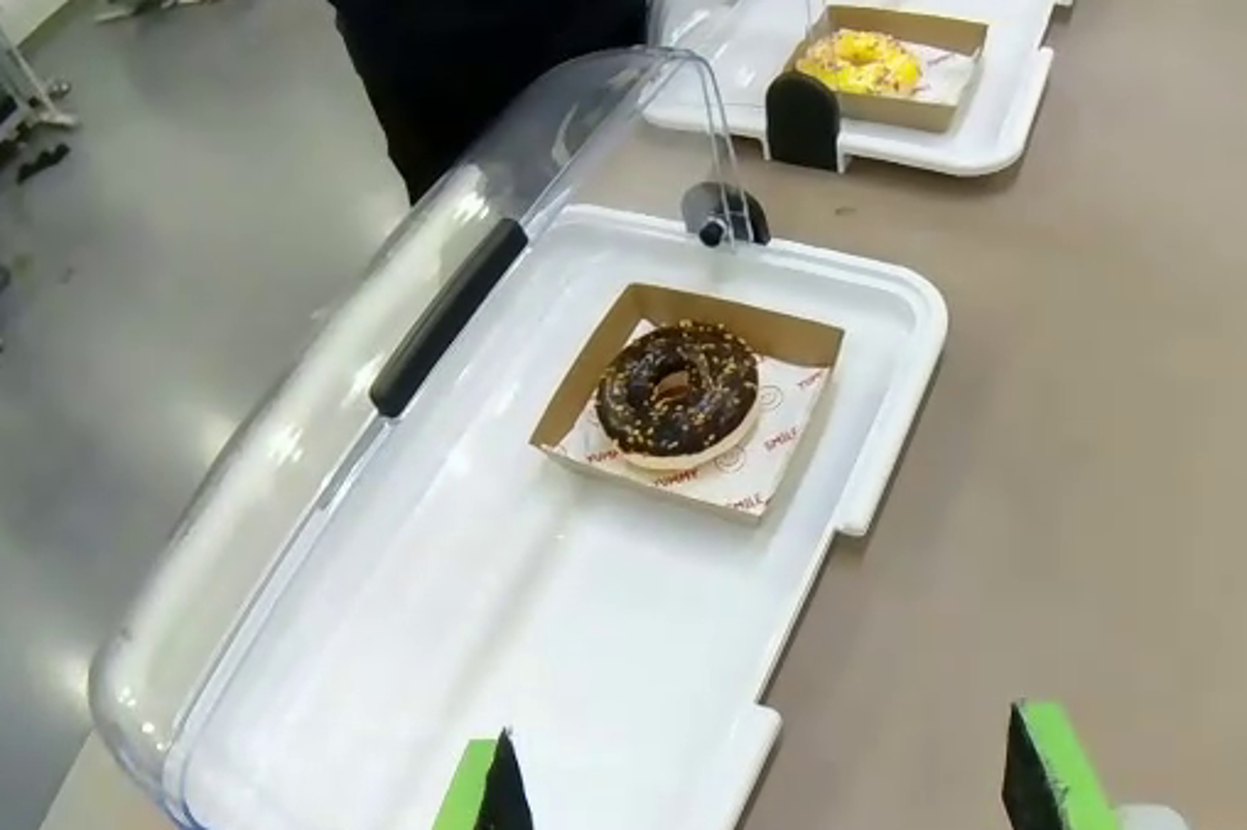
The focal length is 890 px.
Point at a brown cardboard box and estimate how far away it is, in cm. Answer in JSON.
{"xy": [735, 487], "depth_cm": 48.2}
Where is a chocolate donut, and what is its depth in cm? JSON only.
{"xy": [681, 389], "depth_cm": 49.7}
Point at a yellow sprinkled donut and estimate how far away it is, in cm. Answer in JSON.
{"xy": [850, 62], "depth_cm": 64.7}
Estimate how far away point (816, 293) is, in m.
0.539
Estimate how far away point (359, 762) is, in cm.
42.4
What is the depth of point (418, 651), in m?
0.456
